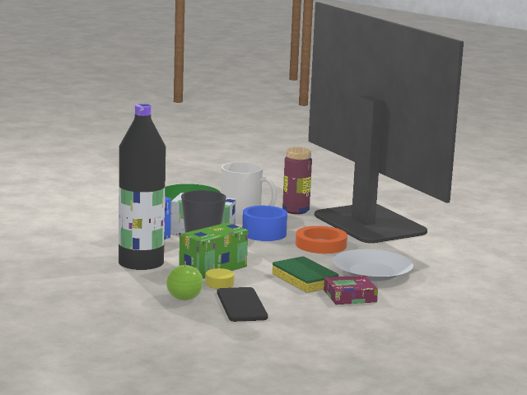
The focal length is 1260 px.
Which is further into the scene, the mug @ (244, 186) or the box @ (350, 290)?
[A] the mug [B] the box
A
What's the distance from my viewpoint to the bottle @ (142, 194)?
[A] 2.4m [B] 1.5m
A
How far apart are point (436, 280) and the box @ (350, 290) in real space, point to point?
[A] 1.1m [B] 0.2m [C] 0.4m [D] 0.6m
B
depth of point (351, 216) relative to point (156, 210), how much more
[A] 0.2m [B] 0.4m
B
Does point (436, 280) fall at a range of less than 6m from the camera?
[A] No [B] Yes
B
